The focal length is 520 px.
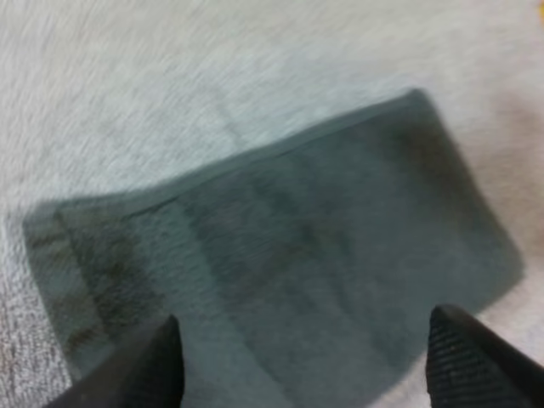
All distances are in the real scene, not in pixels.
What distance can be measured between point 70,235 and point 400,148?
0.693 feet

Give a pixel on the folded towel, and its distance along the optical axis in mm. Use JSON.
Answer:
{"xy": [281, 255], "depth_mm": 267}

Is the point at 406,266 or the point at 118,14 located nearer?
the point at 118,14

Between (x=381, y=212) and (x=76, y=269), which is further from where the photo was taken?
(x=381, y=212)

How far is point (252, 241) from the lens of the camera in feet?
0.848

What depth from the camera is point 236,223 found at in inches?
10.08

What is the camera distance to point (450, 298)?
32.9 cm

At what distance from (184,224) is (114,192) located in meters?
0.034

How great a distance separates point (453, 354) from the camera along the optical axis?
9.3 centimetres

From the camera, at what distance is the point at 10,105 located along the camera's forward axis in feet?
0.689

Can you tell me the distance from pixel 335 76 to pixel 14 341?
0.736 ft

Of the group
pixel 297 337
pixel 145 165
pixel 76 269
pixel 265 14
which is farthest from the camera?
pixel 265 14

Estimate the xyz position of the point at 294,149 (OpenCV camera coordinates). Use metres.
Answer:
(0.007, -0.036, 0.287)

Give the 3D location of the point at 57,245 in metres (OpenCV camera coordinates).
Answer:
(-0.090, 0.013, 0.209)

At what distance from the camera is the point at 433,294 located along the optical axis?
322 millimetres

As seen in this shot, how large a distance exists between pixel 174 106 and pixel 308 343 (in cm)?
13.6

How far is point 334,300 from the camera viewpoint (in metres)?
0.278

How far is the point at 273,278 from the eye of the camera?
10.25 inches
